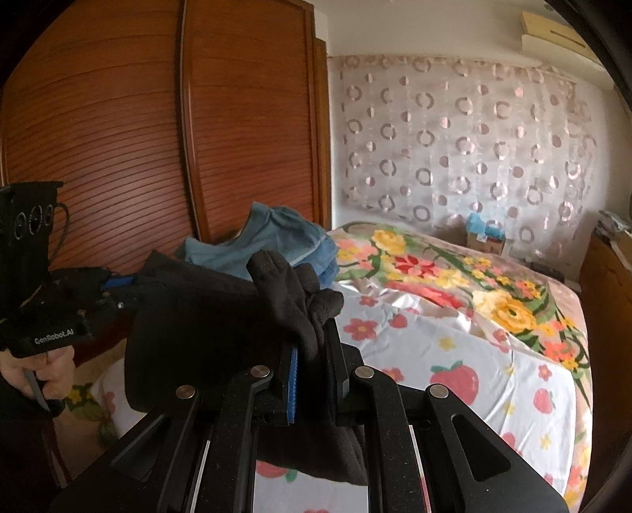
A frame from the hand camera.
Does the point at (222, 398) or the point at (307, 215) sit farther from the camera? The point at (307, 215)
What's the distance to the point at (495, 252) from the camera position? [cm] No need to be exact. 136 centimeters
Check whether the point at (295, 196) lies at a greater depth than the point at (187, 440). Write 1 for yes and 0 for no. 1
Kindly provide the distance between the point at (222, 398) and the point at (187, 440). [cm] No need to be exact. 2 centimeters
Say the depth of the point at (437, 379). [cm] No need to be exact. 27 centimeters
